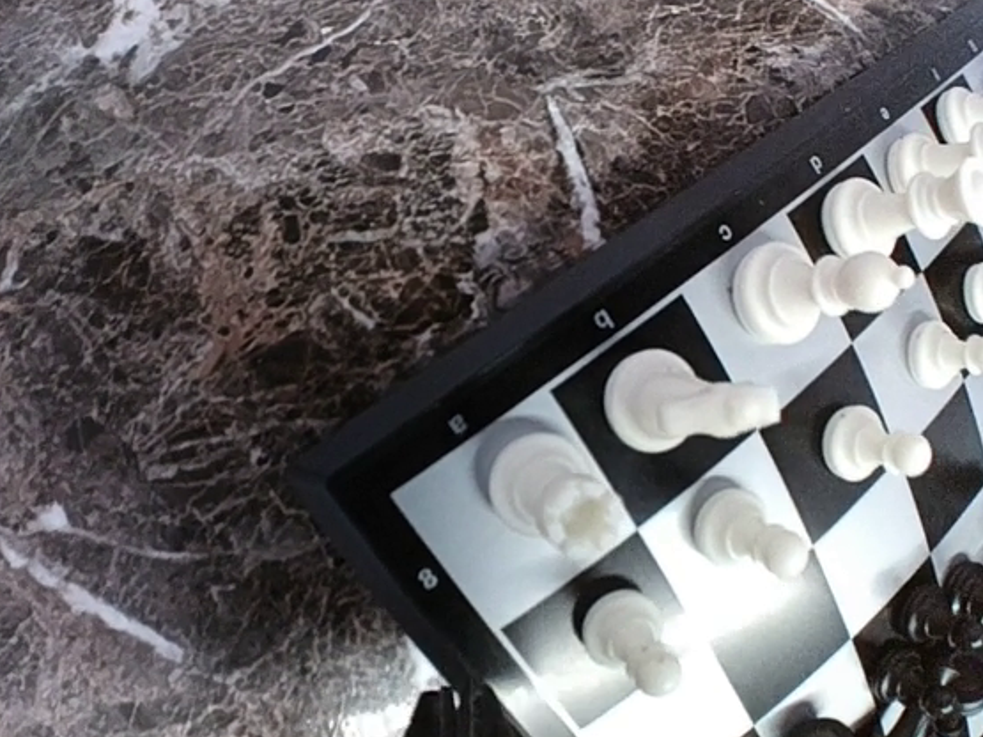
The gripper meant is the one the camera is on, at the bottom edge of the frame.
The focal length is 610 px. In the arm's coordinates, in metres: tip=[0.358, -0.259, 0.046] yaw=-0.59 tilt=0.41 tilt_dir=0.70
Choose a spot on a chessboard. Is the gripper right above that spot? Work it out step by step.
Chessboard: pixel (491, 590)
Where the gripper would land: (448, 677)
Gap right in the image ≈ 0.008 m
Gap up in the image ≈ 0.017 m
Image right, in the arm's axes = (cos(yaw), sin(yaw)) = (cos(-0.59), sin(-0.59)) = (0.831, -0.556)
Image up, in the arm's axes = (-sin(yaw), cos(yaw)) = (0.556, 0.831)
Move = gap right × image right + gap up × image up = 0.008 × (0.831, -0.556) + 0.017 × (0.556, 0.831) = (0.016, 0.010) m
Goal = tip + move = (0.358, -0.259) + (0.016, 0.010) = (0.374, -0.249) m
Distance to move = √(0.016² + 0.010²) = 0.019 m
Lined up (within 0.02 m)? 0.019 < 0.02, so yes
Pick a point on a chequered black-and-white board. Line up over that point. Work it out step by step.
Chequered black-and-white board: pixel (774, 652)
Where the gripper would land: (448, 677)
Gap right in the image ≈ 0.072 m
Gap up in the image ≈ -0.006 m (as if seen from straight overhead; perspective puts the point's pixel above the landing spot)
Image right, in the arm's axes = (cos(yaw), sin(yaw)) = (cos(-0.59), sin(-0.59)) = (0.831, -0.556)
Image up, in the arm's axes = (-sin(yaw), cos(yaw)) = (0.556, 0.831)
Move = gap right × image right + gap up × image up = 0.072 × (0.831, -0.556) + (-0.006) × (0.556, 0.831) = (0.056, -0.045) m
Goal = tip + move = (0.358, -0.259) + (0.056, -0.045) = (0.414, -0.304) m
Distance to move = √(0.056² + (-0.045)²) = 0.072 m
Already lined up (within 0.02 m)? 0.072 ≥ 0.02, so no
